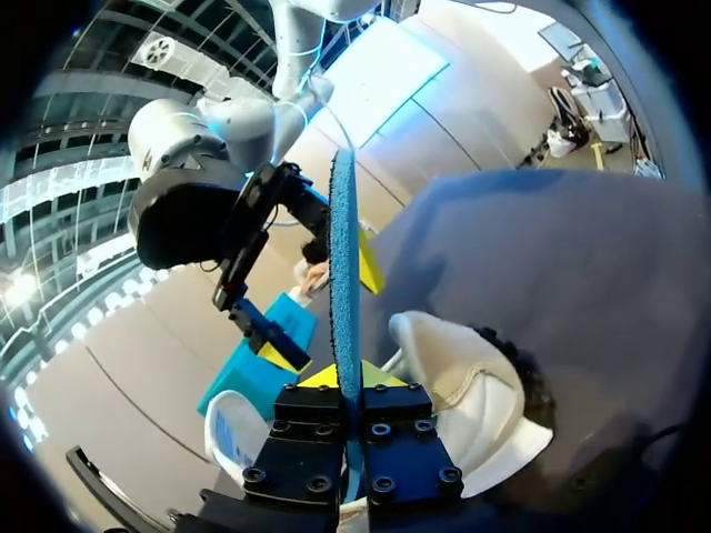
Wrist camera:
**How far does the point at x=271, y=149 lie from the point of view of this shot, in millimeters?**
299 millimeters

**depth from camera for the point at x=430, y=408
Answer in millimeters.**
68 millimeters

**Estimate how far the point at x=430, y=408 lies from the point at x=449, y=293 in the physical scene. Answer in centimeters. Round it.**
24 centimeters

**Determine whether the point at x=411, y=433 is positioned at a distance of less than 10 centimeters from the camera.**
yes

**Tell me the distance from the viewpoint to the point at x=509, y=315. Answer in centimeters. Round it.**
18 centimeters

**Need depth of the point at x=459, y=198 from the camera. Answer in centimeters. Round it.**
49 centimeters

